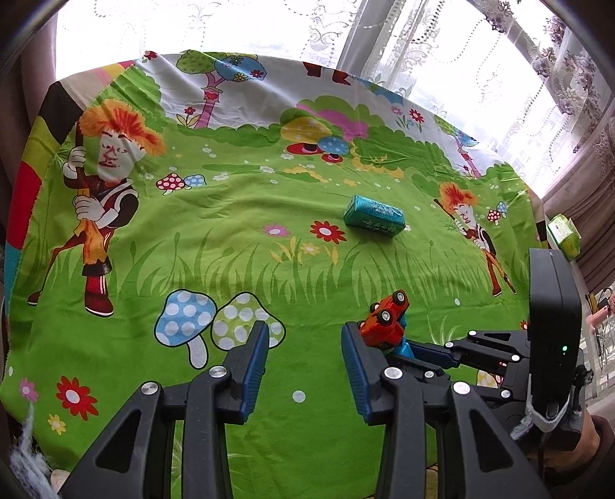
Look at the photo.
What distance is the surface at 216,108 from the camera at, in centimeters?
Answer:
30.1 centimeters
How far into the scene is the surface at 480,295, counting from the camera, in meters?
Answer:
0.282 meters
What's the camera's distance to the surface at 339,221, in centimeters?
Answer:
27.9 centimeters
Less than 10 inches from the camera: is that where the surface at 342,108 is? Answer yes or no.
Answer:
no
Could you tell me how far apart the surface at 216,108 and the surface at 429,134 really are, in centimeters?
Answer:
46.0 centimeters
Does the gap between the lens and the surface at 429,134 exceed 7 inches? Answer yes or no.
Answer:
yes
